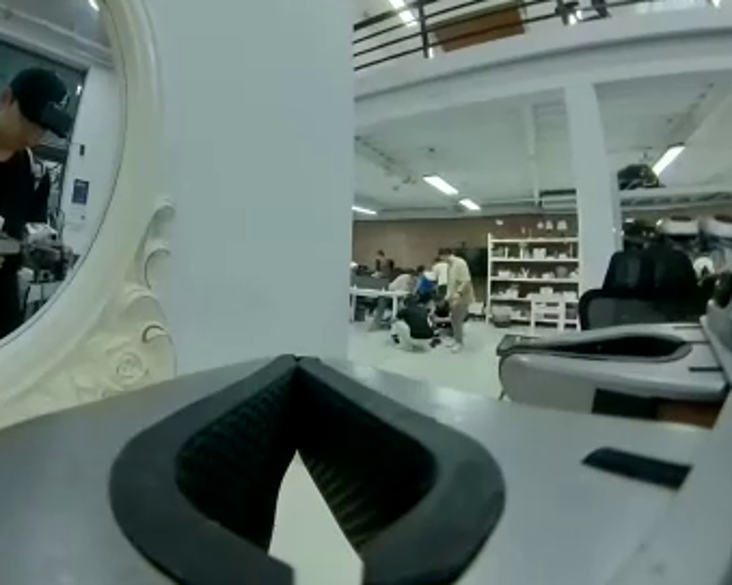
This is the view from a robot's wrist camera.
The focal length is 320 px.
Distance from camera to point (407, 292) minus distance to point (309, 182): what is it?
479.8cm.
which is nearer, point (113, 223) or point (344, 113)
Point (113, 223).
Assess if point (571, 266) is at a larger distance from the camera than point (264, 273).
Yes.
